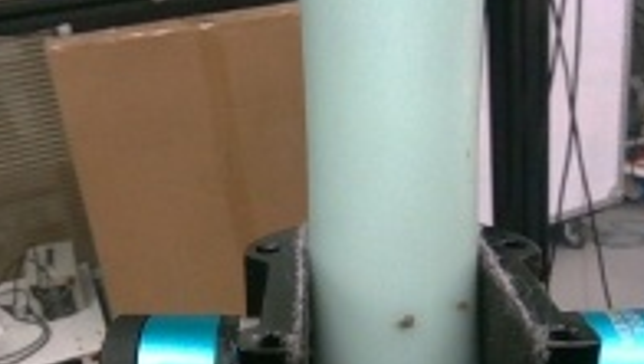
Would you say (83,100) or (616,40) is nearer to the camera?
(83,100)

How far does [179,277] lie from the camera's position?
5.975ft

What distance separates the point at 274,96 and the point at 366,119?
1.723m

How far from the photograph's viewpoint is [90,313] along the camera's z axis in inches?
81.34

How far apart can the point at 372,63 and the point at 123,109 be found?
1.647 metres

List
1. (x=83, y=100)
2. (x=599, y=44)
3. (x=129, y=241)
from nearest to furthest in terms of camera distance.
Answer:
(x=83, y=100) → (x=129, y=241) → (x=599, y=44)

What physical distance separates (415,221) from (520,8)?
3.901 feet

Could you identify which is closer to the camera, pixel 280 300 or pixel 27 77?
pixel 280 300

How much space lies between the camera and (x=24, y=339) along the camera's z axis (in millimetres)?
1975

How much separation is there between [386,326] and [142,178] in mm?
1693

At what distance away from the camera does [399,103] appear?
0.288 feet

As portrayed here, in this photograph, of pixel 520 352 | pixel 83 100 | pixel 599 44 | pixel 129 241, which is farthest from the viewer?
pixel 599 44

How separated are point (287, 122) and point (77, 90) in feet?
1.671

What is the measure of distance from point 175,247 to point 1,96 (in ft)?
2.764

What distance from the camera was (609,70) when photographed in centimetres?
224.8

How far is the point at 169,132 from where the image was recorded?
171.5cm

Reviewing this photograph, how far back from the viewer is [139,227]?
1754mm

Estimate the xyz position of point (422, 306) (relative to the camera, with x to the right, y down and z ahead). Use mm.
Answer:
(13, 16, 89)

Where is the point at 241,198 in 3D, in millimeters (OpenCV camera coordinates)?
(-206, 46, 1831)

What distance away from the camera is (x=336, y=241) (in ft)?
0.301

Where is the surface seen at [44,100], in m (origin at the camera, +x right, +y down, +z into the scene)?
(-0.865, -0.252, 2.252)

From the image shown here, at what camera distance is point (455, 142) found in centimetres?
9.0
